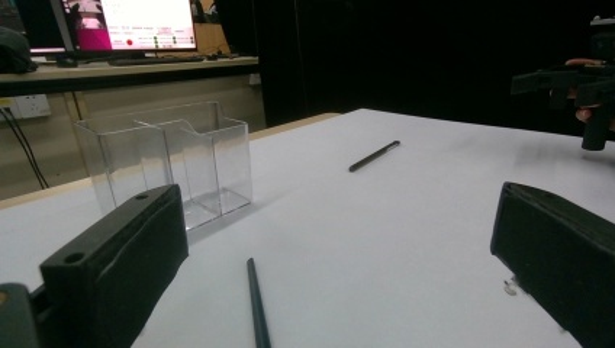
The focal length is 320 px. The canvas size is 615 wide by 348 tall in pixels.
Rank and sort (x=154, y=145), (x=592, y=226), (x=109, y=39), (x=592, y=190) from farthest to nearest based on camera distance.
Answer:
(x=109, y=39) → (x=592, y=190) → (x=154, y=145) → (x=592, y=226)

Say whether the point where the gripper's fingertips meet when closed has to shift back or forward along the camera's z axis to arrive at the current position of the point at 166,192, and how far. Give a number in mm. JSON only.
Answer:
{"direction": "back", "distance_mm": 32}

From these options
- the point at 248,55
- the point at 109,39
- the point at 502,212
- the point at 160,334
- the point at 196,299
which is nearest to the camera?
the point at 502,212

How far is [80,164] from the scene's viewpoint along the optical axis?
1.31 meters

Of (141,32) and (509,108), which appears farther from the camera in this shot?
(141,32)

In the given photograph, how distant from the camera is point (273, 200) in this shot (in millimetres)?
340

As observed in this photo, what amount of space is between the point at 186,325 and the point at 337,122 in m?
0.53

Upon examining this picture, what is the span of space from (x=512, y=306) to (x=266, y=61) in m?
1.43

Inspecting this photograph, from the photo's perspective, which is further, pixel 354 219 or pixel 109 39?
pixel 109 39

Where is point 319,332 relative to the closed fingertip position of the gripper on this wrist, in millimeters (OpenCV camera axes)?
(-3, 87, 71)

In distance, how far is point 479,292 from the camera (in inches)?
8.34

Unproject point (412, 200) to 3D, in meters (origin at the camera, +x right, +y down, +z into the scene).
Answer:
(0.114, 0.030, 0.338)

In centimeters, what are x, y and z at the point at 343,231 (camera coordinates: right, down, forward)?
(3.3, 5.2, 28.3)

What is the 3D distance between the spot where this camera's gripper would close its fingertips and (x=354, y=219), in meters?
0.20

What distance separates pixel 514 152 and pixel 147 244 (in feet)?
1.75

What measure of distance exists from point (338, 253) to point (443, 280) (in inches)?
3.10

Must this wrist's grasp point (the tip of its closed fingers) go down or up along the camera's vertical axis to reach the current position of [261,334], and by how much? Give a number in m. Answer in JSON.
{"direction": "down", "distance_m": 0.085}

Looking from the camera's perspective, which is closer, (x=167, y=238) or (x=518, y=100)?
(x=167, y=238)

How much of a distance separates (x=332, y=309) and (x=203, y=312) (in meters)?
0.08

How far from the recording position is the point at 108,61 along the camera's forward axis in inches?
59.50

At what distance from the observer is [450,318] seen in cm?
19.1

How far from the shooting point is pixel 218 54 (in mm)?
2096

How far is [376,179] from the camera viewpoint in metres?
0.39

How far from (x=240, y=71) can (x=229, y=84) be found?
46.0 centimetres

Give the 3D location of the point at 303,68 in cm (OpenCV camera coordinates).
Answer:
(-1.4, -53.8, 161.6)

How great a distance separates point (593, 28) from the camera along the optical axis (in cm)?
90.0

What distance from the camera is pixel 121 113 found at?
4.560 ft
